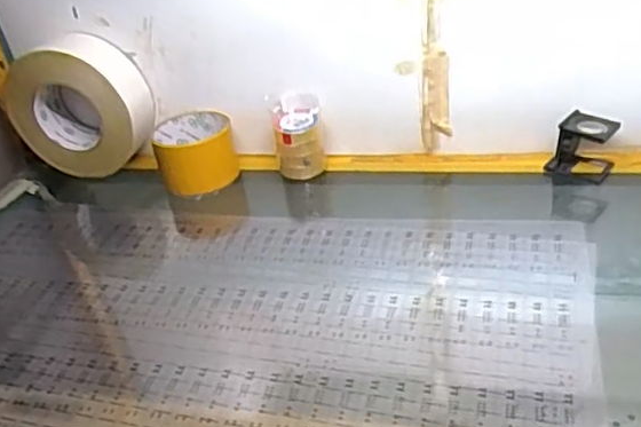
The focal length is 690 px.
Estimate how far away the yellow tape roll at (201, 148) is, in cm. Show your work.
Opposite edges: (153, 153), (236, 153)
Actual size: about 8.7 cm
Size in the image = 236 - 153 = 83 px
Depth = focal length * actual size / size in the image = 690 * 8.7 / 83 = 72.3 cm
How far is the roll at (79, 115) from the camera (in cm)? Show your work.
Opposite edges: (3, 105), (156, 105)
Actual size: about 16.3 cm
Size in the image = 156 - 3 = 153 px
Depth = focal length * actual size / size in the image = 690 * 16.3 / 153 = 73.5 cm
